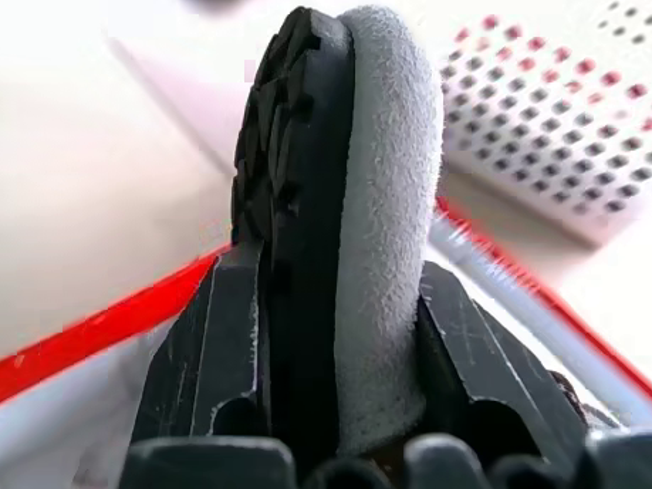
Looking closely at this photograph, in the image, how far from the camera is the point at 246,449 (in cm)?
6.0

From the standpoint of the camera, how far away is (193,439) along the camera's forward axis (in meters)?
0.060

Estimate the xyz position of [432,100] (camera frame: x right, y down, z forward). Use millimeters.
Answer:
(16, -22, 85)

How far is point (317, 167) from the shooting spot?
8.2cm

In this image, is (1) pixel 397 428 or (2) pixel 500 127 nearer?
(1) pixel 397 428

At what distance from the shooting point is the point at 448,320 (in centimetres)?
7.5

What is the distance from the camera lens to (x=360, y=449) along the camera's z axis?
73mm

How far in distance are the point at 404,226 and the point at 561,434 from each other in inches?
1.25

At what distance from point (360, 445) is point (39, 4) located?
47.9cm

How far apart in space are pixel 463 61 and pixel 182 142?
0.572ft

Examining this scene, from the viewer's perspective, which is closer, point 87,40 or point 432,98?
point 432,98

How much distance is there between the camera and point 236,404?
0.203 feet

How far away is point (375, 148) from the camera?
8.1 centimetres

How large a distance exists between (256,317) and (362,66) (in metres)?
0.042

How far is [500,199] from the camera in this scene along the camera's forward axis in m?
0.356

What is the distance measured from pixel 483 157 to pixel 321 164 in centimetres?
27.7

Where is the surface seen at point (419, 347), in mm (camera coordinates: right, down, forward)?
(12, 14, 76)

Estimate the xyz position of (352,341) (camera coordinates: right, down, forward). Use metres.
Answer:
(0.004, 0.013, 0.076)

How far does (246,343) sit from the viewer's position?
0.067m

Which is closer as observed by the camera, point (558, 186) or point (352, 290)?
point (352, 290)
